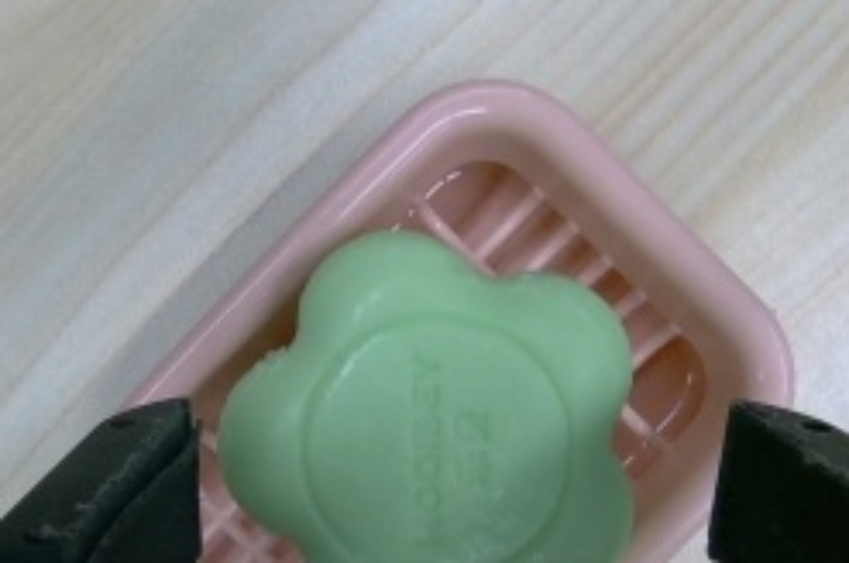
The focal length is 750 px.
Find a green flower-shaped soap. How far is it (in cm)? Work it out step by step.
Pixel: (414, 430)
Endpoints: (221, 442), (610, 442)
Span in the image = 610 - 221 = 389 px
True span ≈ 5.7 cm
Distance from the camera = focal length * true span / span in the image = 750 * 5.7 / 389 = 11.0 cm
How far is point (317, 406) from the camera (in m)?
0.106
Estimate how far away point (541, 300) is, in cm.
11.0
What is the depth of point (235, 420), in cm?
11.0
